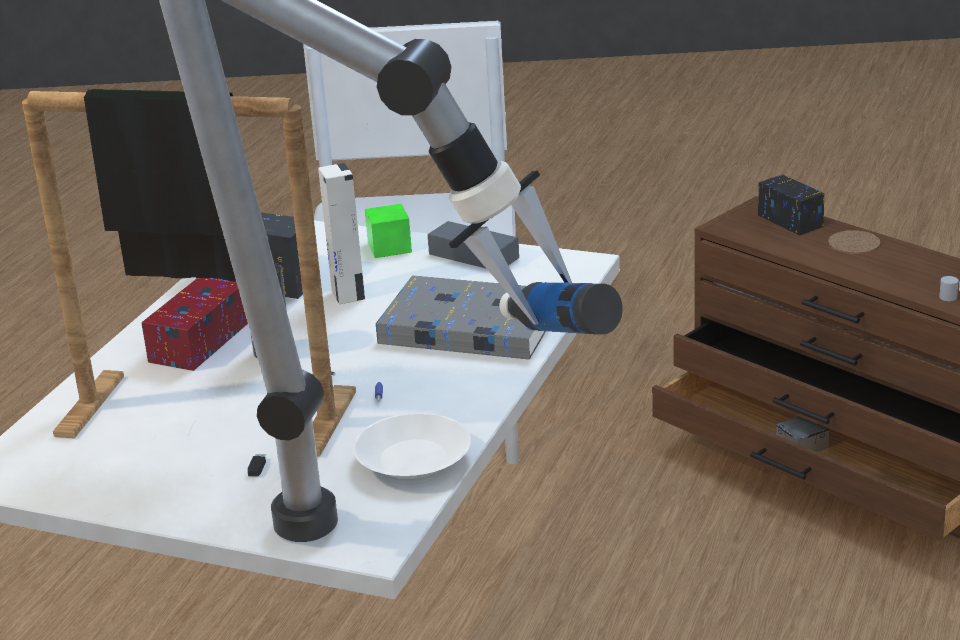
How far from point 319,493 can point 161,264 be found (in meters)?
0.397

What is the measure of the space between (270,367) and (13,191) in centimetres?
350.9

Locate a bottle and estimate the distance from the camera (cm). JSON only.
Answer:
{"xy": [568, 307], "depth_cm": 173.3}

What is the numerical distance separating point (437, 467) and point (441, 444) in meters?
0.052

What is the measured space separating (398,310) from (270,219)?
10.76 inches

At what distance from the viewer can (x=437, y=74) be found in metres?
1.678

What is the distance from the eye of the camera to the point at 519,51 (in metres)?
5.925

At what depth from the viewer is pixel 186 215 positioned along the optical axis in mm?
2109

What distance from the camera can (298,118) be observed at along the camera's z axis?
2.023 metres

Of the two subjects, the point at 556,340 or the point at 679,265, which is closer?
the point at 556,340

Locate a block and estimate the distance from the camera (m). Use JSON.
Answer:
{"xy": [388, 230], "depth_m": 2.639}

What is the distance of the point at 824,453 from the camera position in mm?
3455

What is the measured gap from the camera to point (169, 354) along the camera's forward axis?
2.377 m

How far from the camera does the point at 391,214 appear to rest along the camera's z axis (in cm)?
265.4

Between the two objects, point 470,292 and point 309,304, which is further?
point 470,292

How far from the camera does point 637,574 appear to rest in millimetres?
3320

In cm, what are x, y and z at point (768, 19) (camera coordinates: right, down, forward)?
(98.1, -102.2, 586.8)

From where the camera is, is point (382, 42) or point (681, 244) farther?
point (681, 244)

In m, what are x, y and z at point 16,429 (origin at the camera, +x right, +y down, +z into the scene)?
(-0.607, 0.144, 2.261)
